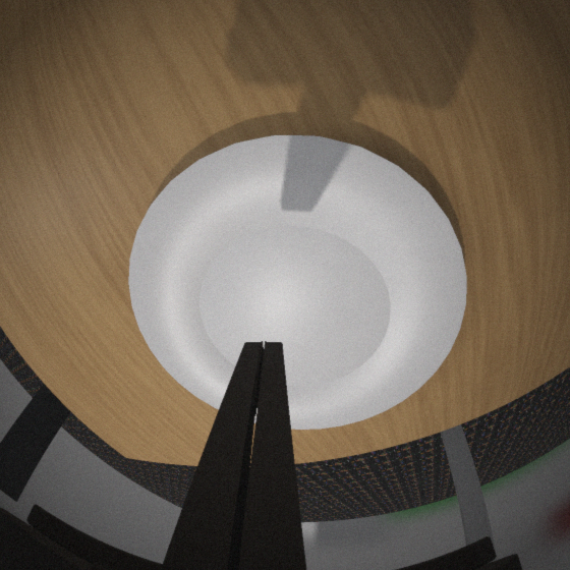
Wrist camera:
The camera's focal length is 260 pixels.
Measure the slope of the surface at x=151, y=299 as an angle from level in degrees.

14

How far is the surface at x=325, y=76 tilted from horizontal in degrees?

0

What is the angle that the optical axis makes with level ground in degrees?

61

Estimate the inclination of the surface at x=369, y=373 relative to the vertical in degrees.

69

